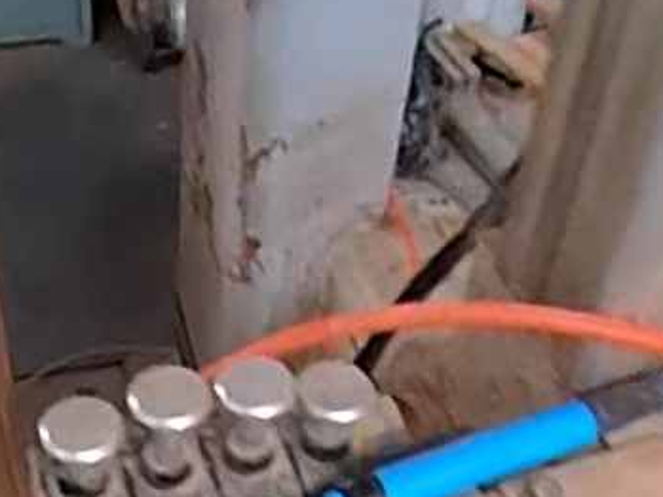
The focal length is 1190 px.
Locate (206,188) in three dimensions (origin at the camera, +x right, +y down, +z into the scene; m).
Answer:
(-0.107, -0.051, 1.018)

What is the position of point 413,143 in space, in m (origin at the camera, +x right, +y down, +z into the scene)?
(0.069, -0.090, 1.015)

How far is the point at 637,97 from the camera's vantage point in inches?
11.47

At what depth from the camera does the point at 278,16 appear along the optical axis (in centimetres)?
84.1

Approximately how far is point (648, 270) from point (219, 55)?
0.652 meters

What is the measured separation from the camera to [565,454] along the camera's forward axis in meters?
0.319

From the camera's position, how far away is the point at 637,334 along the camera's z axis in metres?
0.321

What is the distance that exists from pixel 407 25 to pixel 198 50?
20.5 centimetres

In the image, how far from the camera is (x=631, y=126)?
0.976 feet

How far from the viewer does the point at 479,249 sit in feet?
1.312

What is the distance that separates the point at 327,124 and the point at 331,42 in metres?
0.074

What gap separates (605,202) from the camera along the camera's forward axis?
0.318 meters

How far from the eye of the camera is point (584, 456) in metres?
0.320

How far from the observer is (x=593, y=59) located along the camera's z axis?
1.021 ft

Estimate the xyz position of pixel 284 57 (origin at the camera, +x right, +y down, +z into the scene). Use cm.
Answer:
(-3.5, -13.9, 86.7)
